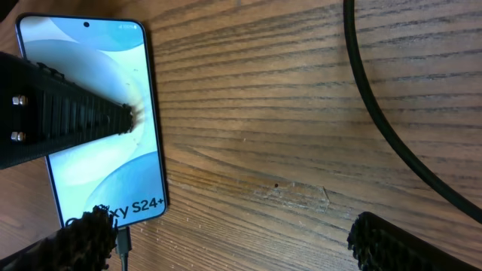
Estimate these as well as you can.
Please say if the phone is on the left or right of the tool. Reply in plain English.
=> Horizontally, the phone is offset from the gripper to the left.
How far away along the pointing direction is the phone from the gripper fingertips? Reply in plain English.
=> Looking down the gripper's axis, the fingertips are behind the phone by 84 millimeters.
